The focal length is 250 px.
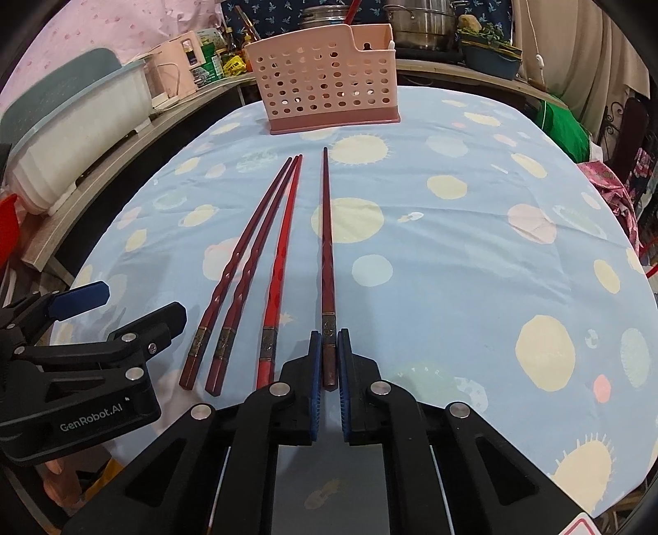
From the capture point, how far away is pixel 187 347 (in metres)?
0.14

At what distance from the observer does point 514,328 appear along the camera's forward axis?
0.374ft

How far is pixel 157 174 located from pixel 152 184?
0.125 feet

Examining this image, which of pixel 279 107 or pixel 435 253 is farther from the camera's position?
pixel 279 107

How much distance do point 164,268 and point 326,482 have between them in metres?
0.20

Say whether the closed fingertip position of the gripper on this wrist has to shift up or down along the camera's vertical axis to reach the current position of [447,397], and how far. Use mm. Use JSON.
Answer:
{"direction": "down", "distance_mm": 21}

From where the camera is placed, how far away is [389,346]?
0.12 meters

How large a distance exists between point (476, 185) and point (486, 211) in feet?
0.12

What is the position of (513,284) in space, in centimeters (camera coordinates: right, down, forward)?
(11.4, 0.5, 12.9)

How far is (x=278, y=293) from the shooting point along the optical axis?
0.493 feet

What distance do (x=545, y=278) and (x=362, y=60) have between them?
0.30 meters

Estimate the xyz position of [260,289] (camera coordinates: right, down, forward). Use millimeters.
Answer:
(-45, 8, 157)

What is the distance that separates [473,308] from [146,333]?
0.17 m

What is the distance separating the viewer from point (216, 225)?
20.7 centimetres

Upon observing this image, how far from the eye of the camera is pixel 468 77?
0.50 meters

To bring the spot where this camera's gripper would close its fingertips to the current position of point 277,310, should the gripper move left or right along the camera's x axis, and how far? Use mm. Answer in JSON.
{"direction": "left", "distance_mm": 32}

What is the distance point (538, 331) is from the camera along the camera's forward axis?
0.356ft

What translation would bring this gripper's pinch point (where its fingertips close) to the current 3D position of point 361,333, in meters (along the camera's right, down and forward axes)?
(0.015, -0.007, 0.001)

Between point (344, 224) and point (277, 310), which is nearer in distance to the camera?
point (277, 310)

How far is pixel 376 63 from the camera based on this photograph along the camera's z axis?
223mm

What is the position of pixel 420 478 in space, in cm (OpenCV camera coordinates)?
(1.9, 4.4, 4.0)

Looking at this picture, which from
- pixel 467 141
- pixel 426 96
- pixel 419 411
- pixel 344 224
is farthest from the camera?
pixel 426 96

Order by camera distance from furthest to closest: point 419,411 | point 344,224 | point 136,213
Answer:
point 136,213 > point 344,224 > point 419,411

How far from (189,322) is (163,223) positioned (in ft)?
0.49

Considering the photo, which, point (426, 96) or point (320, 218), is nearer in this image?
point (320, 218)

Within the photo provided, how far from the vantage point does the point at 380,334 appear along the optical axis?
12.8 cm

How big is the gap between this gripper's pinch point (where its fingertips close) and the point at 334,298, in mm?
28
